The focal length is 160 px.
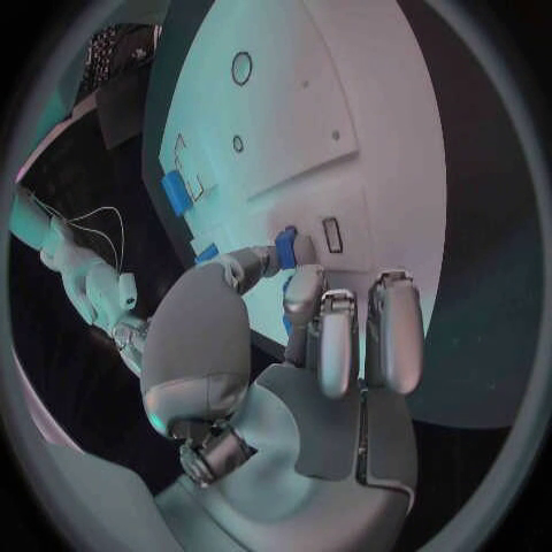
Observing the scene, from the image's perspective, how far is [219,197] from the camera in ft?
0.58

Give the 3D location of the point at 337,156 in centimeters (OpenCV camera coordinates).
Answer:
(3.6, -5.7, 7.9)

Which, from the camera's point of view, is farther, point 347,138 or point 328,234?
point 328,234

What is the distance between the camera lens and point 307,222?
118 mm

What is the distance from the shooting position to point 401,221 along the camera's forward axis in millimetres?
77

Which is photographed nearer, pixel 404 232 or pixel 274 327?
pixel 404 232

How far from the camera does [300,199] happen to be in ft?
0.37

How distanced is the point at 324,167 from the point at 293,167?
21 millimetres

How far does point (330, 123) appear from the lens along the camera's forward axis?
70mm

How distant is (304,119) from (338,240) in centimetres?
7.1

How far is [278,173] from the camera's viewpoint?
108 millimetres

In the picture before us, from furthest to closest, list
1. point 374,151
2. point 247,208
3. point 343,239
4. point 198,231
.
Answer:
1. point 198,231
2. point 247,208
3. point 343,239
4. point 374,151

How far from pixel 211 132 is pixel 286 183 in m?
0.10

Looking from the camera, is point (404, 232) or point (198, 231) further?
point (198, 231)

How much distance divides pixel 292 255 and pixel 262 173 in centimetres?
6.0

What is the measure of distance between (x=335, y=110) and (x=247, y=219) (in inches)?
4.74

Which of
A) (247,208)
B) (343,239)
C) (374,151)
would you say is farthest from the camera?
(247,208)

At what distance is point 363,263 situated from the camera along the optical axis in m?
0.10

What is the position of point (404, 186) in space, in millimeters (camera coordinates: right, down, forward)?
(74, -42, 67)

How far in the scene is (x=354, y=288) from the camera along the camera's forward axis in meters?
0.12

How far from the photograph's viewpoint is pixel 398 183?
6.9 cm

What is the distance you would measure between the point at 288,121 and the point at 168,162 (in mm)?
264

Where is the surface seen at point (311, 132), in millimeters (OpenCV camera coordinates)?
(21, -71, 79)
